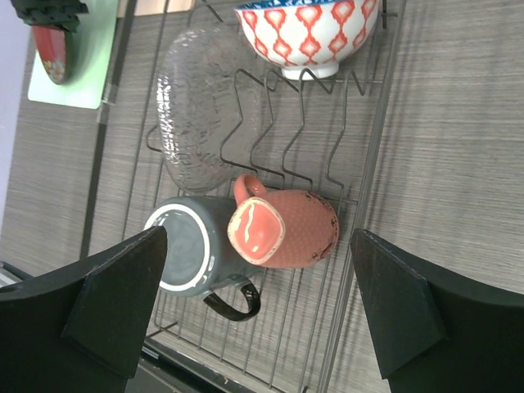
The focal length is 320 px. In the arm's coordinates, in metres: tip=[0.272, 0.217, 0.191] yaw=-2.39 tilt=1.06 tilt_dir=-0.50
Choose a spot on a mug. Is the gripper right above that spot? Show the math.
Mug: at (286, 228)
Going straight down, the gripper lands at: (352, 233)
Gap right in the image ≈ -0.016 m
Gap up in the image ≈ 0.004 m
Image right, in the arm's axes = (cos(yaw), sin(yaw)) = (cos(-2.39), sin(-2.39)) = (-0.731, -0.683)
Image up, in the arm's axes = (-sin(yaw), cos(yaw)) = (0.683, -0.731)
Move = gap right × image right + gap up × image up = -0.016 × (-0.731, -0.683) + 0.004 × (0.683, -0.731) = (0.014, 0.008) m
Target = tip + move = (0.272, 0.217) + (0.014, 0.008) = (0.286, 0.225) m
Distance to move = √(0.014² + 0.008²) = 0.016 m
Lined up (within 0.02 m)? 0.016 < 0.02, so yes
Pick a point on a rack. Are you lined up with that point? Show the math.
Rack: at (254, 352)
Going straight down, the gripper lands at: (352, 233)
Gap right in the image ≈ -0.106 m
Gap up in the image ≈ -0.128 m
Image right, in the arm's axes = (cos(yaw), sin(yaw)) = (cos(-2.39), sin(-2.39)) = (-0.731, -0.683)
Image up, in the arm's axes = (-sin(yaw), cos(yaw)) = (0.683, -0.731)
Move = gap right × image right + gap up × image up = -0.106 × (-0.731, -0.683) + (-0.128) × (0.683, -0.731) = (-0.010, 0.166) m
Target = tip + move = (0.272, 0.217) + (-0.010, 0.166) = (0.262, 0.383) m
Distance to move = √((-0.010)² + 0.166²) = 0.166 m
Lined up (within 0.02 m)? 0.166 ≥ 0.02, so no
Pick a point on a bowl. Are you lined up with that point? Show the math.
Bowl: at (299, 34)
Going straight down, the gripper lands at: (352, 233)
Gap right in the image ≈ -0.005 m
Gap up in the image ≈ 0.136 m
Image right, in the arm's axes = (cos(yaw), sin(yaw)) = (cos(-2.39), sin(-2.39)) = (-0.731, -0.683)
Image up, in the arm's axes = (-sin(yaw), cos(yaw)) = (0.683, -0.731)
Move = gap right × image right + gap up × image up = -0.005 × (-0.731, -0.683) + 0.136 × (0.683, -0.731) = (0.097, -0.096) m
Target = tip + move = (0.272, 0.217) + (0.097, -0.096) = (0.369, 0.121) m
Distance to move = √(0.097² + (-0.096)²) = 0.136 m
Lined up (within 0.02 m)? 0.136 ≥ 0.02, so no
